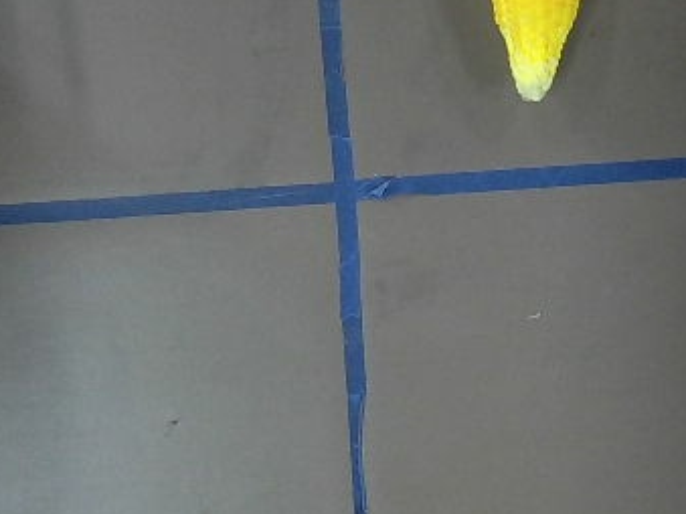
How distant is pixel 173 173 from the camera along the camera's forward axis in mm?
458

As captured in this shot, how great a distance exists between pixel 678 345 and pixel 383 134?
0.181 meters

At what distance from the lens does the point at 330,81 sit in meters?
0.453

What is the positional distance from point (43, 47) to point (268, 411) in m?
0.203

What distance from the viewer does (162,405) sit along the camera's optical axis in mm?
470

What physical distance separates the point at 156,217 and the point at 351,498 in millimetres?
171

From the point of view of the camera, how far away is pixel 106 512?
0.476 meters

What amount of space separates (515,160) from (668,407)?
0.149 metres

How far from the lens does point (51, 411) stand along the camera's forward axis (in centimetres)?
47.1

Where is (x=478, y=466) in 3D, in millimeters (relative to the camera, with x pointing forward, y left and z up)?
(472, -69, -107)

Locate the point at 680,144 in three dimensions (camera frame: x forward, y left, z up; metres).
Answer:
(0.455, -0.164, 0.054)

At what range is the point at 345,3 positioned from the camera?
17.70 inches

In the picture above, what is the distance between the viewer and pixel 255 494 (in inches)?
18.68

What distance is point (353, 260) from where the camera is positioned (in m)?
0.462

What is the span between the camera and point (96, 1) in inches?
17.73

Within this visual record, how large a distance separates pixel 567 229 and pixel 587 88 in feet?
0.222

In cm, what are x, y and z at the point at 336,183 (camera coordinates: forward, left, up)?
(45.8, 0.3, 3.5)

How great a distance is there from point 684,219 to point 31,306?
1.060ft
